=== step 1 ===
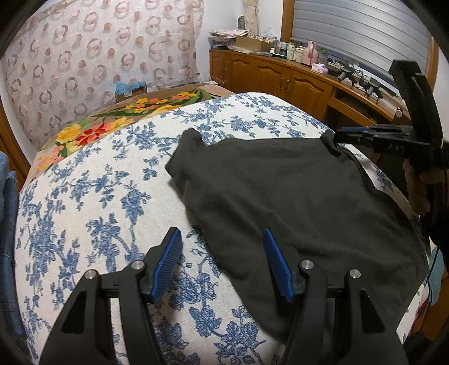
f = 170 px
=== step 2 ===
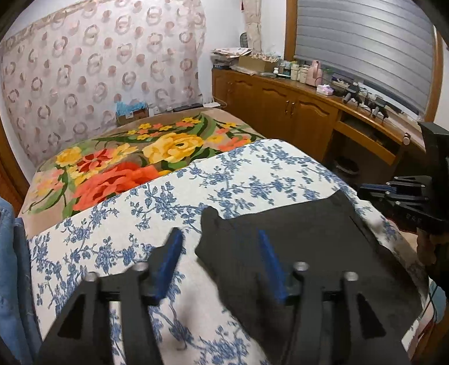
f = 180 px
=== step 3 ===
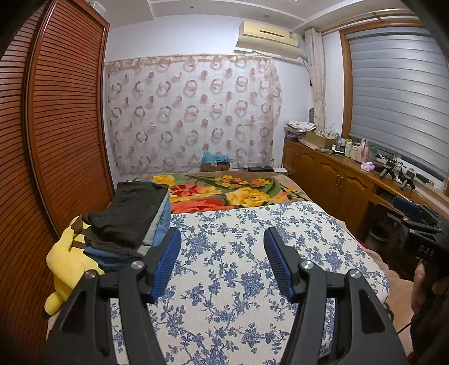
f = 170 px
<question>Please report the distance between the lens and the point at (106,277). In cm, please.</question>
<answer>6.3</answer>
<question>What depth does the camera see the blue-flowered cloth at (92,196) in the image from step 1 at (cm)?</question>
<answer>14.5</answer>
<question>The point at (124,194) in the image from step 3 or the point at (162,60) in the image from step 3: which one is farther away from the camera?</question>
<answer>point at (162,60) in the image from step 3</answer>
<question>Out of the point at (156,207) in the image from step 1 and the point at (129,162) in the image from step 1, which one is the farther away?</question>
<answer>point at (129,162) in the image from step 1</answer>
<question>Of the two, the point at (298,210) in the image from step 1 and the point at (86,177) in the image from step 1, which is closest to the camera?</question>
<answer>point at (298,210) in the image from step 1</answer>
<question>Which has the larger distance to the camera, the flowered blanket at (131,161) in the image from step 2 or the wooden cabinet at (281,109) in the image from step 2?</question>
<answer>wooden cabinet</answer>
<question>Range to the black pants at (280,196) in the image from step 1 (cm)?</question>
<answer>13.9</answer>
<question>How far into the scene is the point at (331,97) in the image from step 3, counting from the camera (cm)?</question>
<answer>165.2</answer>
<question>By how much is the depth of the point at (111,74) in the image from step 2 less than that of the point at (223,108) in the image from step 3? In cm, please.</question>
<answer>76.6</answer>
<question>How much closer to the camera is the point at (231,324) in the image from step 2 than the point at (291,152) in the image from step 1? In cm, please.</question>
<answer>5.7</answer>
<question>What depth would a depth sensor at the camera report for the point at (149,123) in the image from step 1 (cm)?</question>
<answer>23.3</answer>
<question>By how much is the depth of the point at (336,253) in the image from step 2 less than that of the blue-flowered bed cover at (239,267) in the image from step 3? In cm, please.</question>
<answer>18.5</answer>
